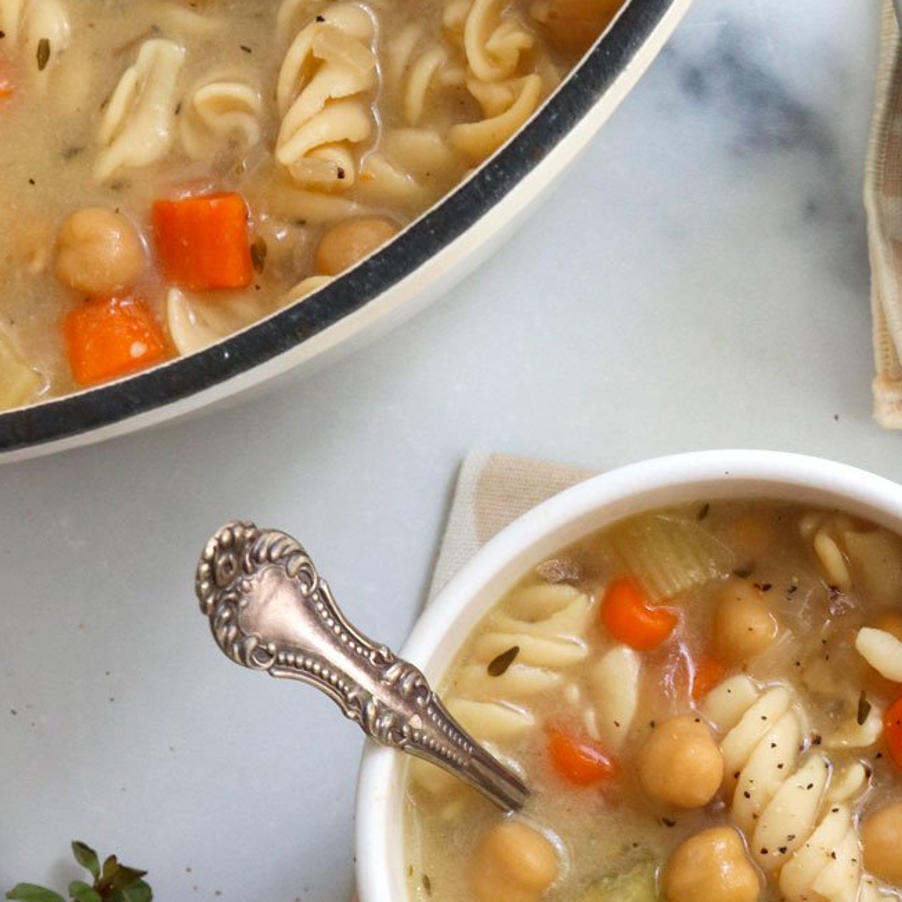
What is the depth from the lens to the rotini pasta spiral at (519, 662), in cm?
47.8
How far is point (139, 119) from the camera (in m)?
0.51
